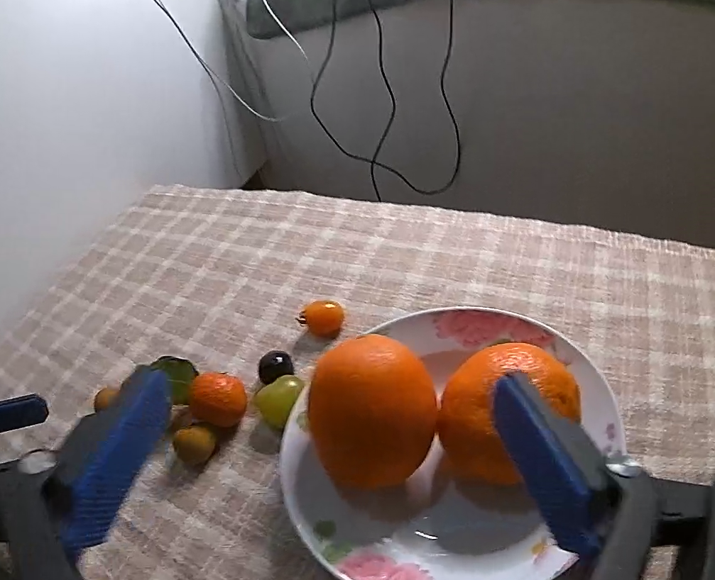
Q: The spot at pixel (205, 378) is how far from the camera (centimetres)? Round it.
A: Approximately 26 cm.
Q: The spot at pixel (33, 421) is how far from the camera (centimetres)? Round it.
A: Approximately 20 cm.
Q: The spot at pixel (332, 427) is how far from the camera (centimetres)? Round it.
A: Approximately 20 cm.
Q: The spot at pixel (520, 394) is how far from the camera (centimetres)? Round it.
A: Approximately 10 cm.
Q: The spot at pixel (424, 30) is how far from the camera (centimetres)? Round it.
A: Approximately 52 cm.
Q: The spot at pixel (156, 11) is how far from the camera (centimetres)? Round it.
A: Approximately 50 cm.
